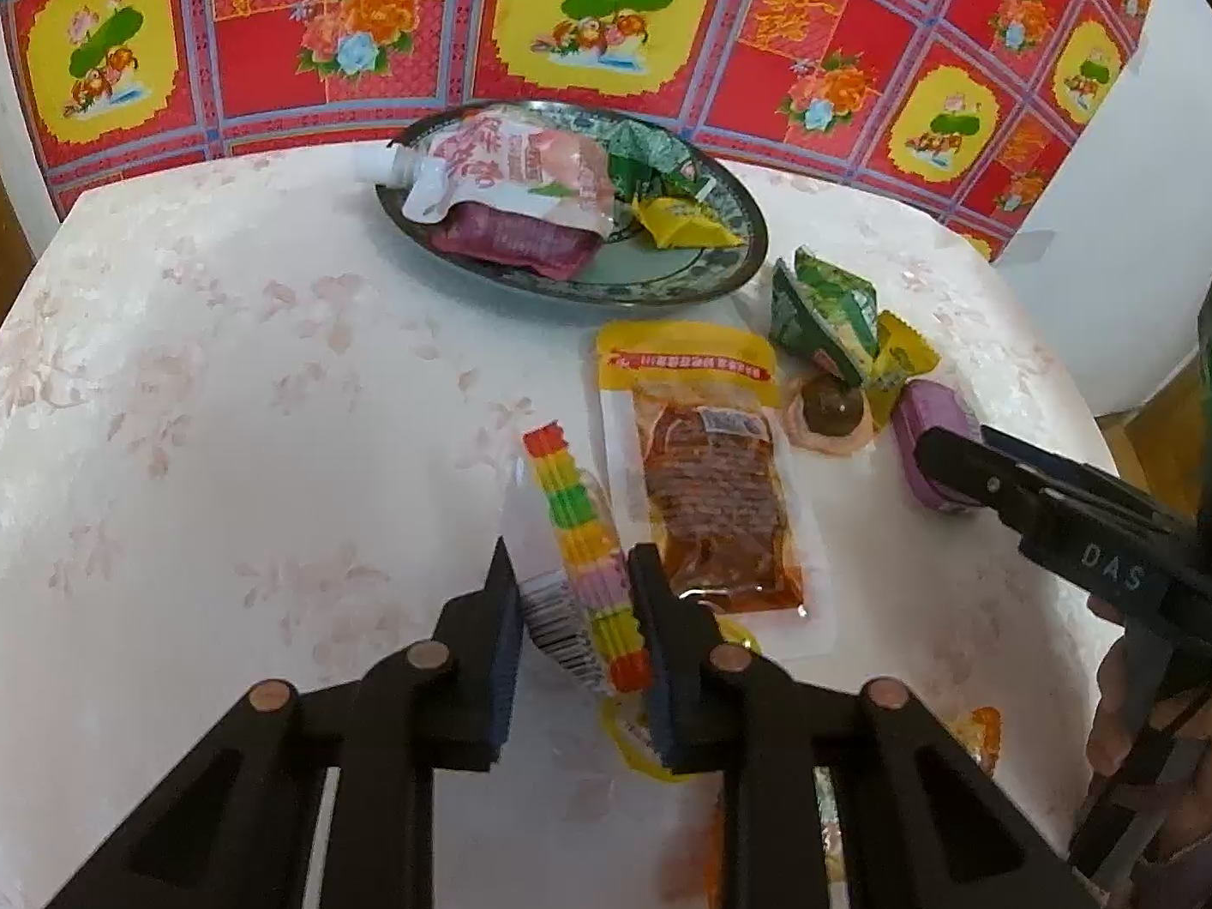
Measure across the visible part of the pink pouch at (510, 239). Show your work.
True span ≈ 5.4 cm
Edge pixels: (441, 223), (590, 259)
Apparent span = √((590 - 441)² + (259 - 223)²) = 153 px
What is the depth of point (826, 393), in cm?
17.5
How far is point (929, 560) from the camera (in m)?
0.157
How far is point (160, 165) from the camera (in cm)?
22.1
